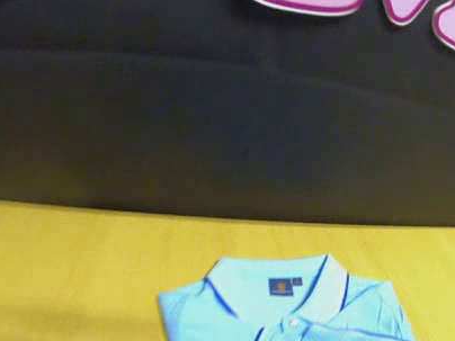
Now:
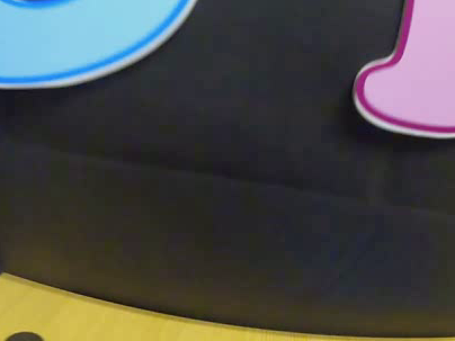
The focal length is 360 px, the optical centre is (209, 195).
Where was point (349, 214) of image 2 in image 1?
[248, 89]
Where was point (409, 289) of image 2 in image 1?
[318, 166]
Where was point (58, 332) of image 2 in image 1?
out of view
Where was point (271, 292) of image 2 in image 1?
[189, 172]
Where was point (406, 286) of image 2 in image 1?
[314, 163]
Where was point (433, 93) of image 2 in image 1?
out of view
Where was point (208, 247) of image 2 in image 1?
[126, 130]
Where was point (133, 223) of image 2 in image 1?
[58, 114]
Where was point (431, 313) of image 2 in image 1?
[346, 194]
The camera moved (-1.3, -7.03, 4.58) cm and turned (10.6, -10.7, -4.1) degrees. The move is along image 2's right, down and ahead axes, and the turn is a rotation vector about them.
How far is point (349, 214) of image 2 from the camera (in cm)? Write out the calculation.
Same point in image 1: (248, 89)
Lens distortion: too large to triangulate
Depth ≈ 30.3 cm
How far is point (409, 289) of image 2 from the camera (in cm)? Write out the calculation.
Same point in image 1: (318, 166)
Lens distortion: too large to triangulate
Depth ≈ 34.3 cm
